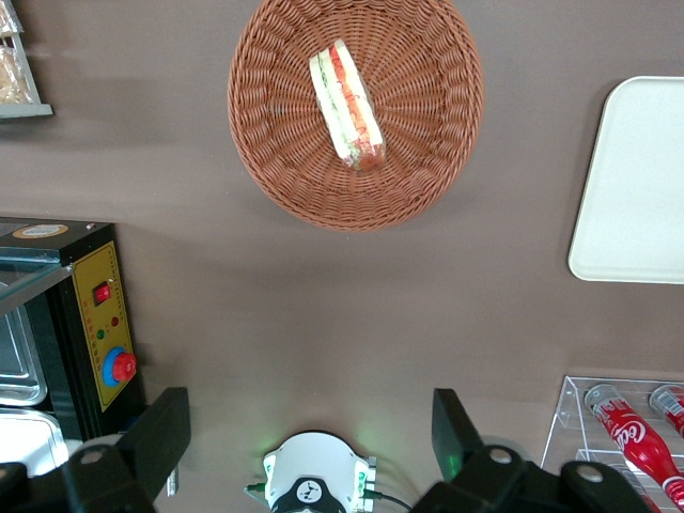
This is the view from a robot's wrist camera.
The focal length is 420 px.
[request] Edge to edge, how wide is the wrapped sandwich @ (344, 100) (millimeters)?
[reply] Around 54 millimeters, I'd say.
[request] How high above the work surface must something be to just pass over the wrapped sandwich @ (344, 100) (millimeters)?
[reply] Its top is 106 millimeters up.
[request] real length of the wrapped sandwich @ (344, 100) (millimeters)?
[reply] Roughly 143 millimeters.
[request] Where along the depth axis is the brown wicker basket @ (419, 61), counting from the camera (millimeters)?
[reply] The depth is 492 millimeters.
